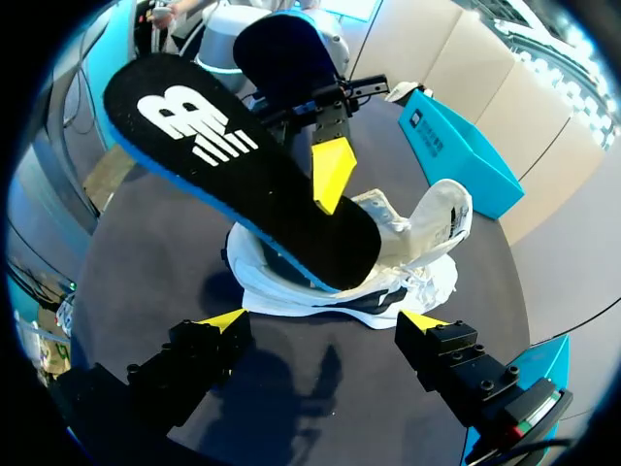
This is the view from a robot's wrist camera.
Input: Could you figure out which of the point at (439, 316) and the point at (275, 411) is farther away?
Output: The point at (439, 316)
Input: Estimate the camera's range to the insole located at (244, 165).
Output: About 73 millimetres
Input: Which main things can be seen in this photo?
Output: There are black insoles with blue undersides, a white shoe, a blue bin, robot grippers with yellow tips and a dark table.
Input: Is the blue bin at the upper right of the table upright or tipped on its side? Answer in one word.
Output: Upright
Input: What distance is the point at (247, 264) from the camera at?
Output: About 144 millimetres
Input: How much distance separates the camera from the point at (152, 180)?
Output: About 247 millimetres
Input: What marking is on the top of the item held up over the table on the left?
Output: It has a white logo of letters with slanted stripes on a black surface.
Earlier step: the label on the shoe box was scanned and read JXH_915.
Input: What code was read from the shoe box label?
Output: The code was JXH_915.
